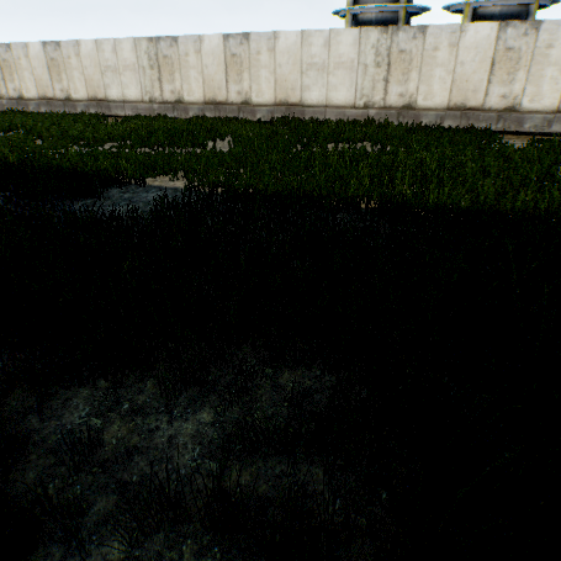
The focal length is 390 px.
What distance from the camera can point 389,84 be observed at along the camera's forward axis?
51.9ft

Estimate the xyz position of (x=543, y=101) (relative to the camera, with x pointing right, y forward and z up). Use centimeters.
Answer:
(960, 1443, 657)

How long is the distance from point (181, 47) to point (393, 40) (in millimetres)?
9665

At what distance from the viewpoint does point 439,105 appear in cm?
1558

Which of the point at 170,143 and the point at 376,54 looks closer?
the point at 170,143

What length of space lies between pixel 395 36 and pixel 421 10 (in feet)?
24.4

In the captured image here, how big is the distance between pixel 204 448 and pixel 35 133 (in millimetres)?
16301

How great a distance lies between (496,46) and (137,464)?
1739cm

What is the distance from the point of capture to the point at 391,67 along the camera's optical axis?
15526mm

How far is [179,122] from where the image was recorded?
1696 cm

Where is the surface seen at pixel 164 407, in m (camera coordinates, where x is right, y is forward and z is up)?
(-0.92, 3.15, -1.00)

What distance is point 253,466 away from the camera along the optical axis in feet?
8.90

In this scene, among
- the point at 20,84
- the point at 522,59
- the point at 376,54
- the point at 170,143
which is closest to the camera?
the point at 170,143

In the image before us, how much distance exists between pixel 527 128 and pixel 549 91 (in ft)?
4.42

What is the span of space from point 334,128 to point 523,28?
7.39 meters

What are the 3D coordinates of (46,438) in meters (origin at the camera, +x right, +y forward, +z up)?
(-1.71, 2.88, -1.14)

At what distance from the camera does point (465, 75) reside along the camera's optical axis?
14.8 meters

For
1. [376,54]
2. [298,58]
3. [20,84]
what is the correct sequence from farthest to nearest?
[20,84] → [298,58] → [376,54]

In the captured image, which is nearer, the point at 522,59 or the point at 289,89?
the point at 522,59

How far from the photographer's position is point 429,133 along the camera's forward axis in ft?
46.2

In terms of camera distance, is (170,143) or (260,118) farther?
(260,118)

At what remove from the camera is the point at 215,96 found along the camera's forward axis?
1852 centimetres

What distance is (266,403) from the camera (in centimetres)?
320
